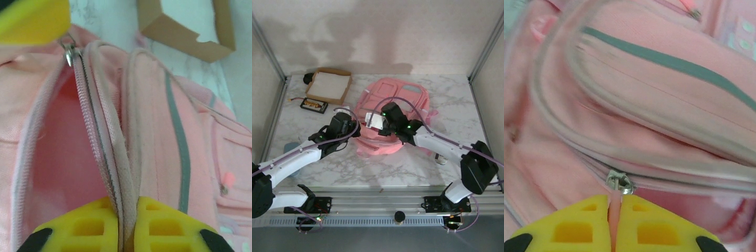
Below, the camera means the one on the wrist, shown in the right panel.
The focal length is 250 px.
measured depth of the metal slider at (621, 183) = 10.4 cm
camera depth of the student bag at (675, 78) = 17.2 cm
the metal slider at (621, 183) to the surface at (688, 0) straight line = 22.8 cm
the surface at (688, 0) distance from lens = 26.0 cm
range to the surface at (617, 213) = 7.5 cm
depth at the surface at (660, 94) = 15.2 cm
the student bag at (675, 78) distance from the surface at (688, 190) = 8.8 cm
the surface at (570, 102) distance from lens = 13.6 cm
